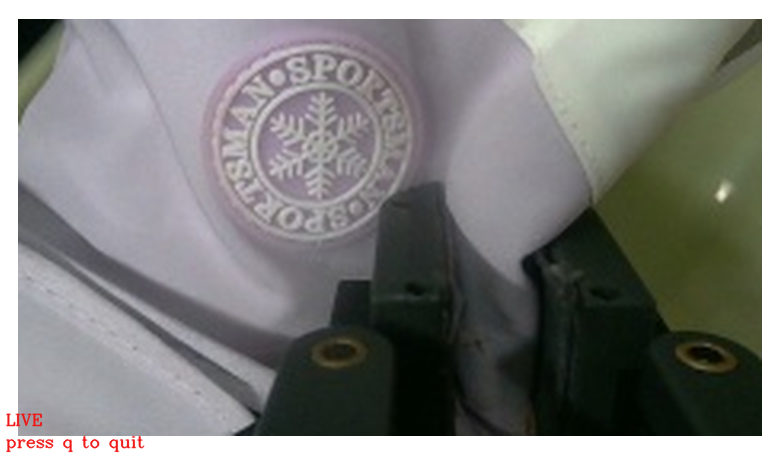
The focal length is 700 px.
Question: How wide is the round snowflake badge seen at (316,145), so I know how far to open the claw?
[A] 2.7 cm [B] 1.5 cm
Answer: [A]

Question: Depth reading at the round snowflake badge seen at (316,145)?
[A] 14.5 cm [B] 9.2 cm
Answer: [B]

